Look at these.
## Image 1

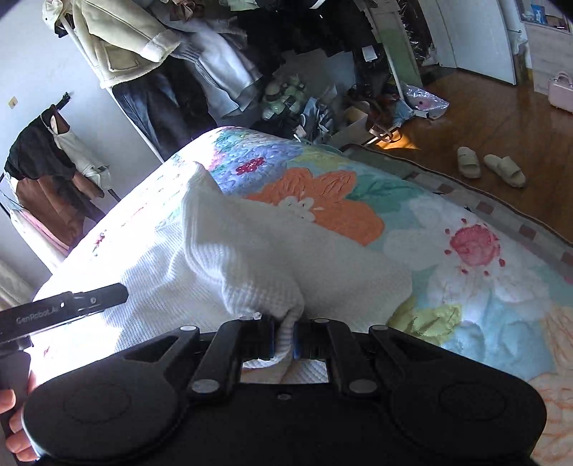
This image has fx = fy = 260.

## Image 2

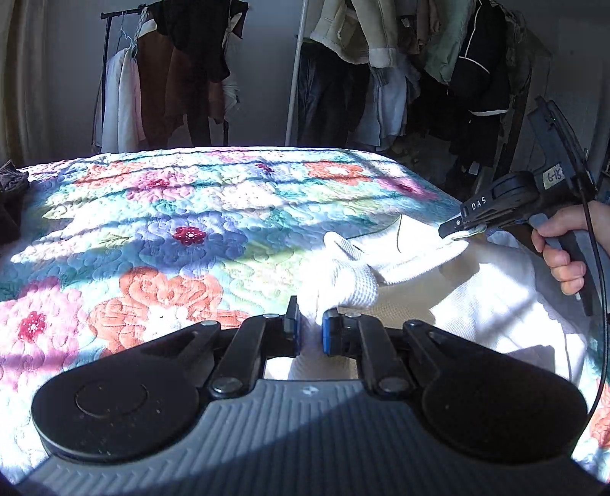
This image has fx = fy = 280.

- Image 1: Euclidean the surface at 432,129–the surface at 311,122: 73.6 cm
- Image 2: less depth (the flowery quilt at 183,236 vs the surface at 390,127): The flowery quilt at 183,236
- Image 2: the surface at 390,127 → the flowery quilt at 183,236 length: 116.9 cm
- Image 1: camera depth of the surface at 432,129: 127.4 cm
